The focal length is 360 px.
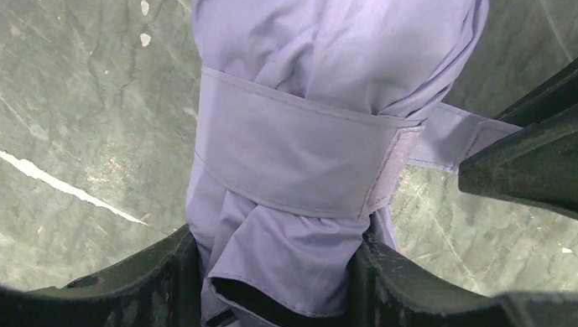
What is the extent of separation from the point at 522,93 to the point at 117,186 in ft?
0.544

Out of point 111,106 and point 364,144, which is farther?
point 111,106

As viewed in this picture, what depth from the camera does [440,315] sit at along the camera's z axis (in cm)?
4.8

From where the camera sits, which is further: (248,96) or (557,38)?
(557,38)

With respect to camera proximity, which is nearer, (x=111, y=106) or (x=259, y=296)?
(x=259, y=296)

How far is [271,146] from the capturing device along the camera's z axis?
0.093 metres

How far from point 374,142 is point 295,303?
4.6 cm

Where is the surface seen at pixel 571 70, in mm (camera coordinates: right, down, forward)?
(88, -29, 111)

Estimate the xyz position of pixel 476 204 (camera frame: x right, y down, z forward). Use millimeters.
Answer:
(80, 17, 152)

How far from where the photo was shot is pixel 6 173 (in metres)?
0.148

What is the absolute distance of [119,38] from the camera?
0.133 m

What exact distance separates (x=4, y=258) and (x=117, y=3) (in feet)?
0.401

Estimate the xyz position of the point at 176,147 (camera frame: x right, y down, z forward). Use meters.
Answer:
(-0.045, -0.006, 0.145)

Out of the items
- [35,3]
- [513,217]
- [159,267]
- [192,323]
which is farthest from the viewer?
[513,217]

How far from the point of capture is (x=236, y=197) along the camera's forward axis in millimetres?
100

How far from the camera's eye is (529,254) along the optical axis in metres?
0.160

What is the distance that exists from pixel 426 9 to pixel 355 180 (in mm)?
44

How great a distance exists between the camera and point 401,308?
0.065 metres

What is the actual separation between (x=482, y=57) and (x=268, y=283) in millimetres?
114

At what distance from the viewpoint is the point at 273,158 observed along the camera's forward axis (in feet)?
0.308

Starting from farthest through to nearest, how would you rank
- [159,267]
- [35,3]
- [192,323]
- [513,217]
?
[513,217] → [35,3] → [192,323] → [159,267]

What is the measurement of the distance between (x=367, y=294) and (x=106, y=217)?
0.116 meters

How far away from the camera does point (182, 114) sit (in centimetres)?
14.1
